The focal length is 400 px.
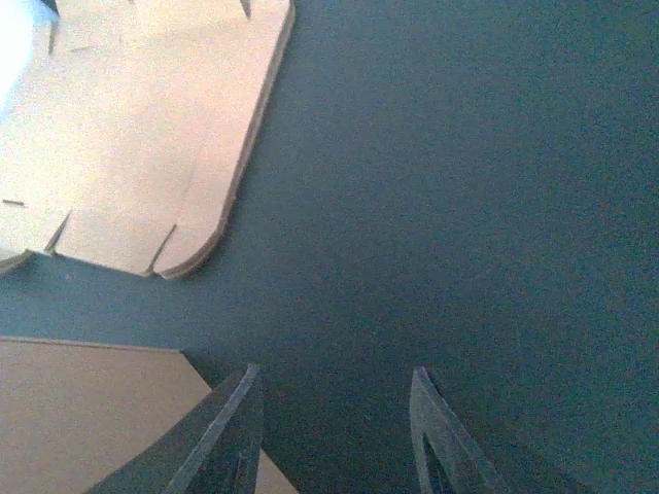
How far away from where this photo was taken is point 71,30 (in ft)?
2.10

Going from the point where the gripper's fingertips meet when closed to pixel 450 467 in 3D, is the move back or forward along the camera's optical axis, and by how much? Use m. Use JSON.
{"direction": "back", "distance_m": 0.021}

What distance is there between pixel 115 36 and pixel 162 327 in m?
0.45

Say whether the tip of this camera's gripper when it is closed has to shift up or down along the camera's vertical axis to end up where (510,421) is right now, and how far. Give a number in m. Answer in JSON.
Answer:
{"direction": "down", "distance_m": 0.069}

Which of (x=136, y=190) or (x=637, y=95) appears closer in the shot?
(x=637, y=95)

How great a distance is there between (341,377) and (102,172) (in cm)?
39.3

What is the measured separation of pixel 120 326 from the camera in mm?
400

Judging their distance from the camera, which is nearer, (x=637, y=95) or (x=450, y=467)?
(x=450, y=467)

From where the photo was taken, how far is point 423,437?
8.9cm

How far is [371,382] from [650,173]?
0.22 metres

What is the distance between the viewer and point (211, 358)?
341mm

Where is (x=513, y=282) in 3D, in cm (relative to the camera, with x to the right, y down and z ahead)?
(12.1, 2.2, 25.8)

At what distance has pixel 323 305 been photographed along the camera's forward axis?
1.019 ft

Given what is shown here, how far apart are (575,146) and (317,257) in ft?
0.65

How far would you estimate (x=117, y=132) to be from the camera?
0.50 m

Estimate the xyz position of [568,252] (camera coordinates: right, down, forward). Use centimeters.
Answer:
(15.2, 0.3, 24.9)

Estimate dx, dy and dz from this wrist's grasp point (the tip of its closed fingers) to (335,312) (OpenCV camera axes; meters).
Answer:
(0.005, 0.015, 0.209)

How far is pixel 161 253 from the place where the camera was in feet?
1.28

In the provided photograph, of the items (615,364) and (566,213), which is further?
(566,213)

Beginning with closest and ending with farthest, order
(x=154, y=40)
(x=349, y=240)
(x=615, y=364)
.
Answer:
1. (x=615, y=364)
2. (x=349, y=240)
3. (x=154, y=40)

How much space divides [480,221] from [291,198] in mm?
159

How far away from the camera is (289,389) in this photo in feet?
0.99

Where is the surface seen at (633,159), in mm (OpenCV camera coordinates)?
(193, -56, 250)

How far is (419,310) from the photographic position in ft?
0.91

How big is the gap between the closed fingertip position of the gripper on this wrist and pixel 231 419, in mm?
29

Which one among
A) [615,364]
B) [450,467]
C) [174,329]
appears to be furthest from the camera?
[174,329]

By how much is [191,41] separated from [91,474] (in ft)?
1.54
